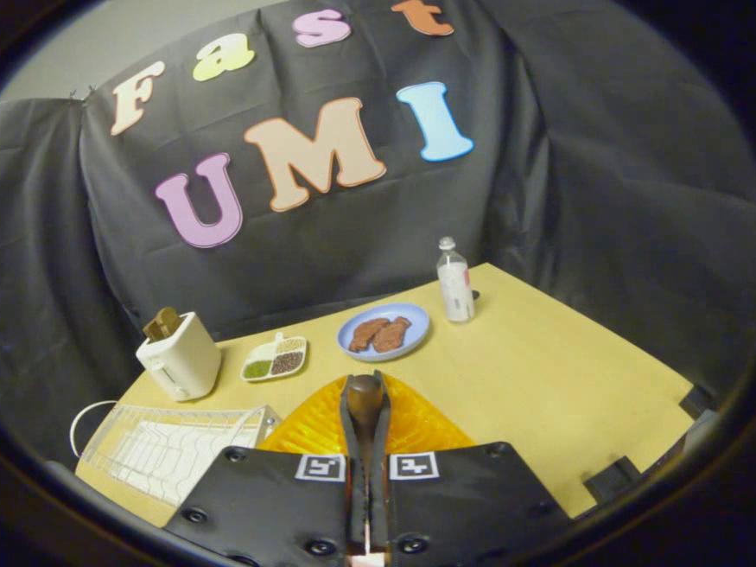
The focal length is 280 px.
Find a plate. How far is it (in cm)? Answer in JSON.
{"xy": [389, 310], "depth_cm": 66.1}
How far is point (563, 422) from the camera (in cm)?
24.9
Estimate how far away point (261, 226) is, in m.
0.819
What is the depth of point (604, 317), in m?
0.763
